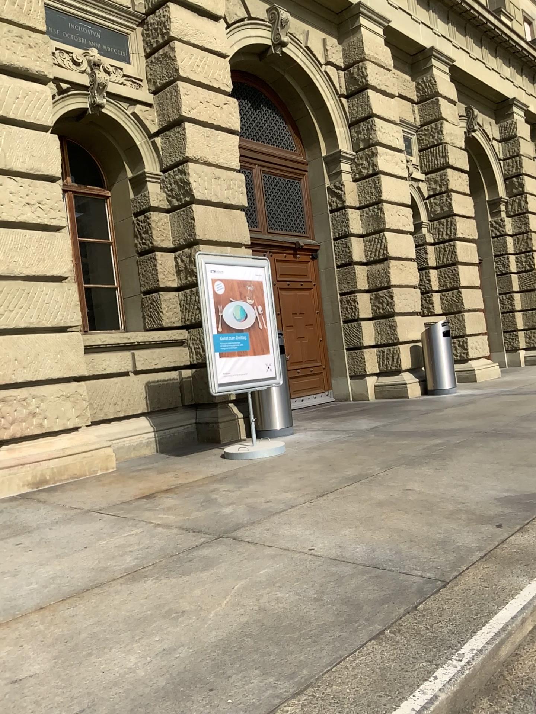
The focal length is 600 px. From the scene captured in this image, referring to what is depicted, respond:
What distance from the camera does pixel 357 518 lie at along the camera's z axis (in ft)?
11.0

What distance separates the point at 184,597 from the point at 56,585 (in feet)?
2.33

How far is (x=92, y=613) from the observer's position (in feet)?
8.08

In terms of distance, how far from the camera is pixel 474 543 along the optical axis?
2.79 meters

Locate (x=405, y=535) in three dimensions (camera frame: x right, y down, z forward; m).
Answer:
(0.70, 0.94, 3.02)

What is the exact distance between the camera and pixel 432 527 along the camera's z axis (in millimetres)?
3094

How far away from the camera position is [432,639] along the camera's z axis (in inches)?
77.4

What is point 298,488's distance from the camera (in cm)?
417

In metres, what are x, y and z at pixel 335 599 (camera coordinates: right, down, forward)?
(0.27, 0.98, 2.34)

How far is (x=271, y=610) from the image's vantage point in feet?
7.56

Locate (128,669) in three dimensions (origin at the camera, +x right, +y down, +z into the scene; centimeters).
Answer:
(-46, 107, 199)

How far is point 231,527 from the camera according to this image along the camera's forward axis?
3.41 metres

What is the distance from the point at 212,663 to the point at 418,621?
0.73 metres

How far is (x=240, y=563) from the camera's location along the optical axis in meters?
2.84
